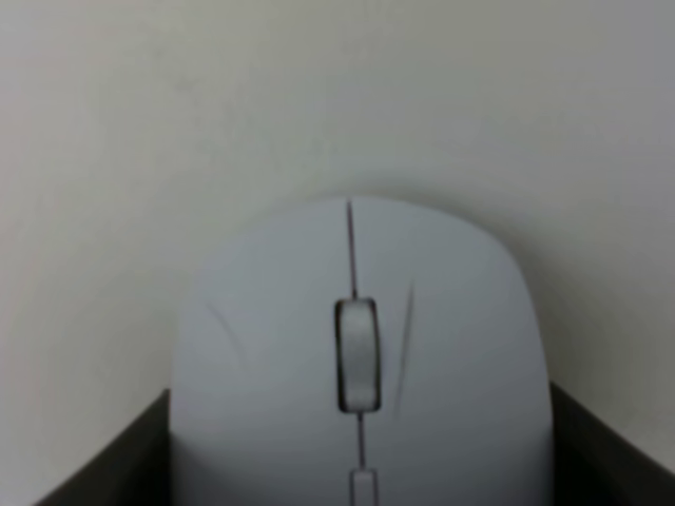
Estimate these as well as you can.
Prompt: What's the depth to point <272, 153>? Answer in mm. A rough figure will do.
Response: about 110mm

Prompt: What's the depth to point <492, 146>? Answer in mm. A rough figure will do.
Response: about 108mm

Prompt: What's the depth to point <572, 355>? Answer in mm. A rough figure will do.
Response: about 123mm

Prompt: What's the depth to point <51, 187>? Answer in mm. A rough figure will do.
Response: about 114mm

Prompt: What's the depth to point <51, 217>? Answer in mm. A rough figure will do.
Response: about 116mm

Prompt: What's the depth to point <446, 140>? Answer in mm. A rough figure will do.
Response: about 108mm

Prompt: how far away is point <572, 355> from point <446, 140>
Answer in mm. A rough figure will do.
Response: about 49mm

